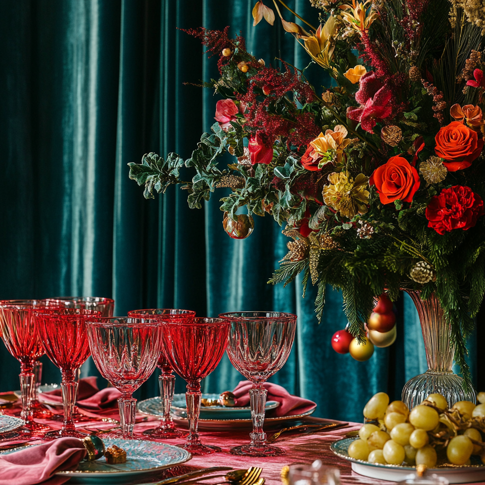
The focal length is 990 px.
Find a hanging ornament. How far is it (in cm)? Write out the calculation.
Location: (238, 225)
Edges: (222, 223), (254, 227)
Apparent size = sqrt((254 - 222)^2 + (227 - 223)^2) = 32 px
Actual size ≈ 4.1 cm
Distance = focal length * actual size / apparent size = 990 * 4.1 / 32 = 126.8 cm
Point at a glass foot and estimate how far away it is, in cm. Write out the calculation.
Location: (257, 450)
Edges: (229, 450), (285, 451)
Apparent size = sqrt((285 - 229)^2 + (451 - 450)^2) = 56 px
Actual size ≈ 6.6 cm
Distance = focal length * actual size / apparent size = 990 * 6.6 / 56 = 116.7 cm
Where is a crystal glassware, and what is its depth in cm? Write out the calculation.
Location: (259, 363)
Edges: (256, 456), (261, 311)
Apparent size = sqrt((261 - 256)^2 + (456 - 311)^2) = 145 px
Actual size ≈ 17.3 cm
Distance = focal length * actual size / apparent size = 990 * 17.3 / 145 = 118.1 cm
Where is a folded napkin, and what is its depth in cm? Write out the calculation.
Location: (276, 395)
Edges: (234, 389), (314, 407)
Apparent size = sqrt((314 - 234)^2 + (407 - 389)^2) = 82 px
Actual size ≈ 11.2 cm
Distance = focal length * actual size / apparent size = 990 * 11.2 / 82 = 135.2 cm
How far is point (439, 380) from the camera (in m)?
1.18
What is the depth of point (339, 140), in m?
1.14
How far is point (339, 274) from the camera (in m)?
1.17
